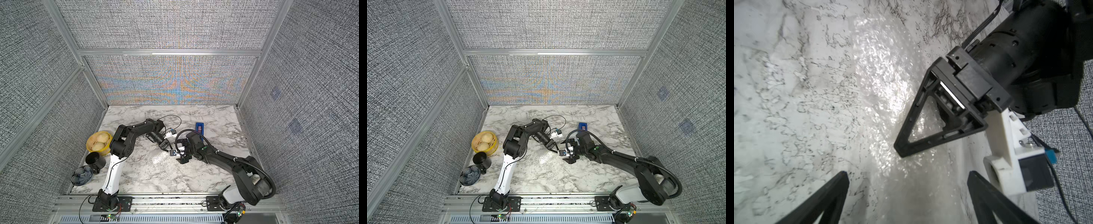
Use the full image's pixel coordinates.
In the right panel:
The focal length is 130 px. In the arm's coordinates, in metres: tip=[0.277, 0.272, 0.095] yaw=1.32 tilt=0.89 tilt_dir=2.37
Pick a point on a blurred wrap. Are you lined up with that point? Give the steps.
Blurred wrap: at (885, 78)
Going straight down, the gripper lands at: (876, 166)
Gap right in the picture ≈ 0.002 m
Gap up in the picture ≈ 0.118 m
Picture right, in the arm's axes = (cos(yaw), sin(yaw)) = (cos(1.32), sin(1.32)) = (0.248, 0.969)
Picture up, in the arm's axes = (-sin(yaw), cos(yaw)) = (-0.969, 0.248)
Move = gap right × picture right + gap up × picture up = 0.002 × (0.248, 0.969) + 0.118 × (-0.969, 0.248) = (-0.114, 0.031) m
New position = tip + move = (0.277, 0.272) + (-0.114, 0.031) = (0.163, 0.303) m
Distance to move = √((-0.114)² + 0.031²) = 0.118 m
Lined up (within 0.02 m)? 0.118 ≥ 0.02, so no
